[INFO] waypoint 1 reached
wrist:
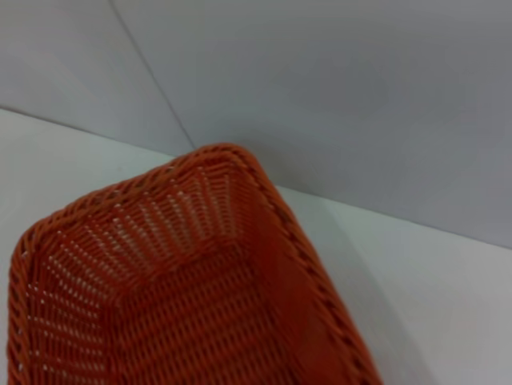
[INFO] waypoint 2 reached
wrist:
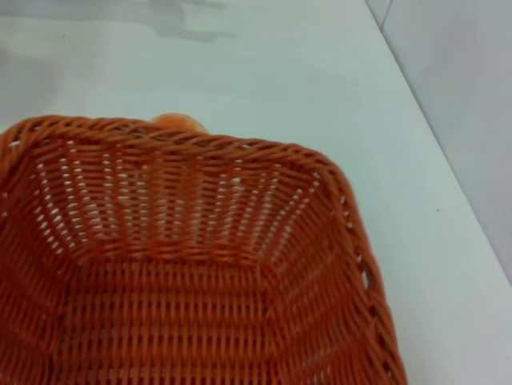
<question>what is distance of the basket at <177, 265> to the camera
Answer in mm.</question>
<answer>about 327 mm</answer>
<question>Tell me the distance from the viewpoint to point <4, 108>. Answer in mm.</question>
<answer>about 407 mm</answer>
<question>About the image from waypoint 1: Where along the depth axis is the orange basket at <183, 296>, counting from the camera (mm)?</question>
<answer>about 422 mm</answer>
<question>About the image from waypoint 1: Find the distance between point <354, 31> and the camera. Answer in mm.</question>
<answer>about 248 mm</answer>
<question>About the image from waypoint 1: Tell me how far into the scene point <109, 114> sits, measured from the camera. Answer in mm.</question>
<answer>about 516 mm</answer>
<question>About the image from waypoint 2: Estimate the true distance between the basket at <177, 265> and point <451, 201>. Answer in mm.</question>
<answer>about 250 mm</answer>
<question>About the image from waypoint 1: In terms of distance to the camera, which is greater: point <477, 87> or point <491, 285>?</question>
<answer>point <491, 285></answer>
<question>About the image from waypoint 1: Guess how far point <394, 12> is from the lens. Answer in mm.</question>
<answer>about 226 mm</answer>
